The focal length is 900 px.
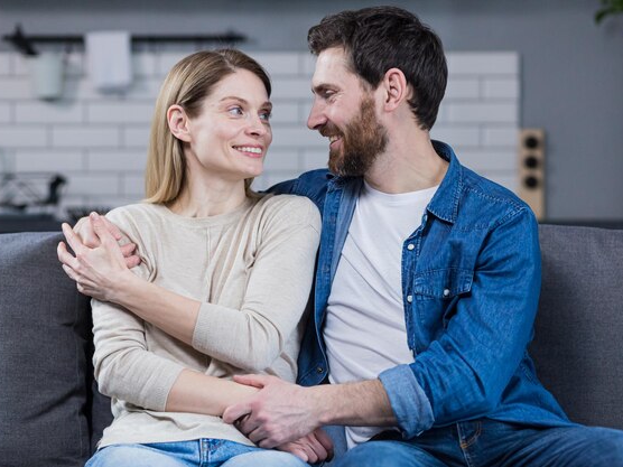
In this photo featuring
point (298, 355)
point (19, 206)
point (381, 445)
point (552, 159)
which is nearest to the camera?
point (381, 445)

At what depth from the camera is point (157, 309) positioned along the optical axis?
1560mm

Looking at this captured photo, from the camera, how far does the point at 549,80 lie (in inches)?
174

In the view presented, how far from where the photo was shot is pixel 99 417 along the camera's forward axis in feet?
6.27

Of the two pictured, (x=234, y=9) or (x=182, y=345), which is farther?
(x=234, y=9)

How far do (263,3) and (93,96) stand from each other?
0.95 m

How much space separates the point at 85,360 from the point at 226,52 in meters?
0.72

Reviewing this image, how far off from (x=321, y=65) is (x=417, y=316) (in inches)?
23.2

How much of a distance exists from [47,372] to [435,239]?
835 millimetres

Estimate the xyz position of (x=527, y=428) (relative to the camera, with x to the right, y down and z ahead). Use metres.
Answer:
(0.39, 0.35, 1.61)

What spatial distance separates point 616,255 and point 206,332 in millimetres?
894

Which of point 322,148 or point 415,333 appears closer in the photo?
point 415,333

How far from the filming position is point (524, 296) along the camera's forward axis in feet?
5.20

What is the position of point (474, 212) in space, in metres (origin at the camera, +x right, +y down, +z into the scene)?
(0.31, -0.04, 1.70)

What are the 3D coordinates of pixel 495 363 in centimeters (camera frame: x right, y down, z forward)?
(32, 22, 154)

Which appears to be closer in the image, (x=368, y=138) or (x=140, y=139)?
(x=368, y=138)

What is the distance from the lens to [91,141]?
434 cm

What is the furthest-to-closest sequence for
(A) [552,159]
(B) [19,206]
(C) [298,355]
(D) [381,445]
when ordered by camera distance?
(A) [552,159] > (B) [19,206] > (C) [298,355] > (D) [381,445]

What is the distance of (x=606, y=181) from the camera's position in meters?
4.45

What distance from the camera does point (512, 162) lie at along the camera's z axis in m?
4.38

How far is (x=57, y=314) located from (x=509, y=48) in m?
3.14

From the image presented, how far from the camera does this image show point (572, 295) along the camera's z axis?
186 cm

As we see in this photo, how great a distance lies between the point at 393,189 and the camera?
6.06ft
